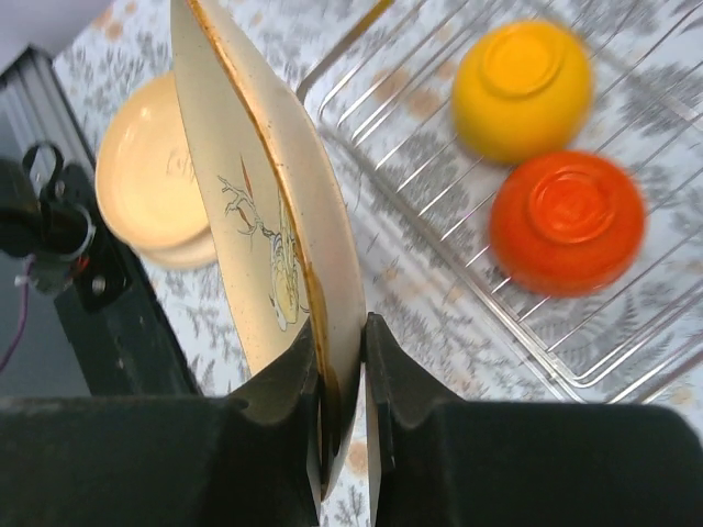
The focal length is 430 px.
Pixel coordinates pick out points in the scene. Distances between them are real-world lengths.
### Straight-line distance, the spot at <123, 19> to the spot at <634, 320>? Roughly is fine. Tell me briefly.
The distance is about 68 cm.

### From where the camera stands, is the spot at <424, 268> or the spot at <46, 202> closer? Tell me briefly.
The spot at <424, 268> is nearer.

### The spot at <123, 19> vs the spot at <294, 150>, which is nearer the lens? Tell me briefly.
The spot at <294, 150> is in front.

